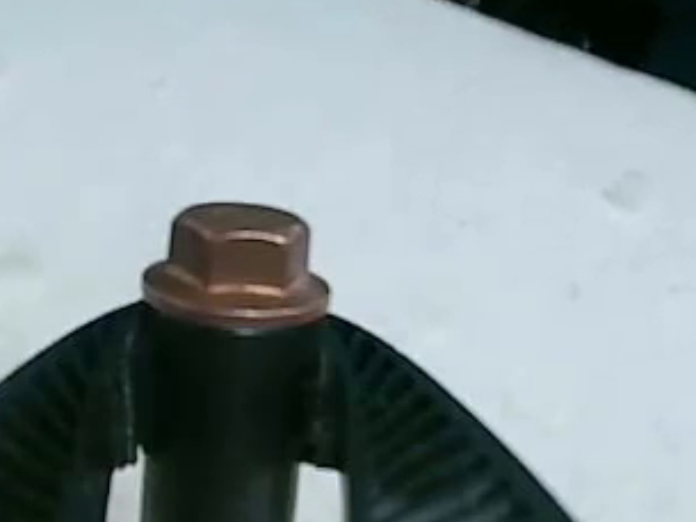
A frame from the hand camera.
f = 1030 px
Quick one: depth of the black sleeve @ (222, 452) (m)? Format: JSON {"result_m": 0.121}
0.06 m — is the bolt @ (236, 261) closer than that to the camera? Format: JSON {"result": false}
